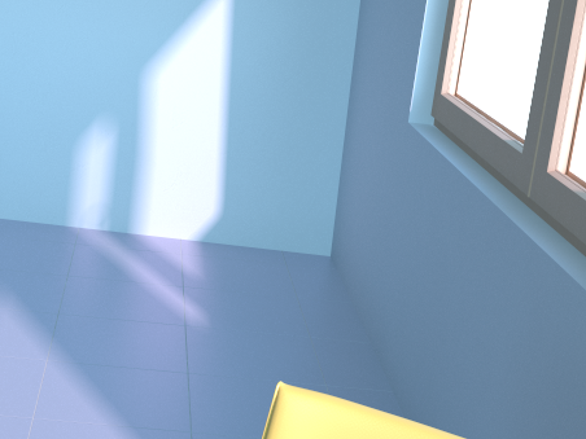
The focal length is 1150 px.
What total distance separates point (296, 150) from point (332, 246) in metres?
0.39

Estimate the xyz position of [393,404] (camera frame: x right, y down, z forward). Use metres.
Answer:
(0.27, 0.50, 3.21)

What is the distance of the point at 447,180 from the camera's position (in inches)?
115

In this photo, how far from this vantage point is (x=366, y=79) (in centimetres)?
406

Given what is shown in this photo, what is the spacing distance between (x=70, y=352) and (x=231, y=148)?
1.34 metres

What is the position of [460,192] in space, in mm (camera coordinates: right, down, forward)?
(401, -67, 2795)

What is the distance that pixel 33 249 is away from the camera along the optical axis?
404 cm

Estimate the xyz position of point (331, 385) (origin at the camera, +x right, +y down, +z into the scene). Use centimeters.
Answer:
(10, 46, 327)

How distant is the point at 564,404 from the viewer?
2.07m

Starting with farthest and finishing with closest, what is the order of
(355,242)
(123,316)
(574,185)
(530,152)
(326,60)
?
1. (326,60)
2. (355,242)
3. (123,316)
4. (530,152)
5. (574,185)

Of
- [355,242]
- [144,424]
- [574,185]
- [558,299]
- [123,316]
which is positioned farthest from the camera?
[355,242]

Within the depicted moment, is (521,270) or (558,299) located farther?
(521,270)

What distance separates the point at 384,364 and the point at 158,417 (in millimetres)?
784

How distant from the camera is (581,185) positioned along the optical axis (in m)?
2.31

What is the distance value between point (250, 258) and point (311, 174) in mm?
403

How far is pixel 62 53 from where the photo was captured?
4.20 meters

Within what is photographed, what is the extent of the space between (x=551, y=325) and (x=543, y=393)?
0.12 m

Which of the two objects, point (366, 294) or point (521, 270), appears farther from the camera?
point (366, 294)

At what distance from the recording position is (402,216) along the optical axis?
335 cm

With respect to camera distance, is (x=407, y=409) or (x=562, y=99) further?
(x=407, y=409)

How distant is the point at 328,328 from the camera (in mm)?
3698

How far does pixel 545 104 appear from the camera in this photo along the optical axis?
244 centimetres

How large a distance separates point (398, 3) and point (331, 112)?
79 cm
